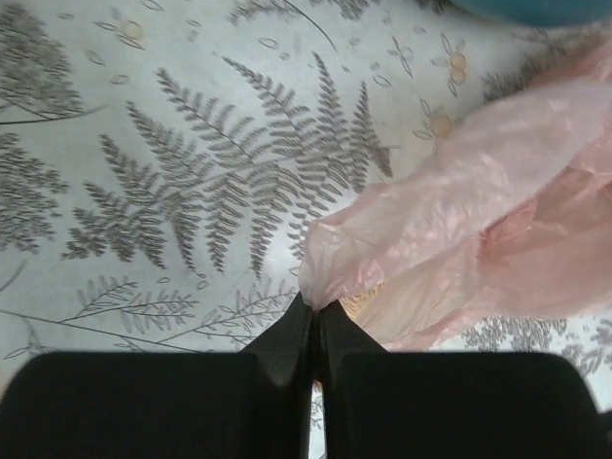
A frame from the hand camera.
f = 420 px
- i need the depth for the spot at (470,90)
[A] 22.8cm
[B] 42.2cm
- [A]
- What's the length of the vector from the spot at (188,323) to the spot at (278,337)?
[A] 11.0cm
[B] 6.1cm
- [A]
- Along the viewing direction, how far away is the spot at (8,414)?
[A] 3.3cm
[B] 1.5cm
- [A]
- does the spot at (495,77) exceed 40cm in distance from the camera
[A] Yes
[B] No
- [B]
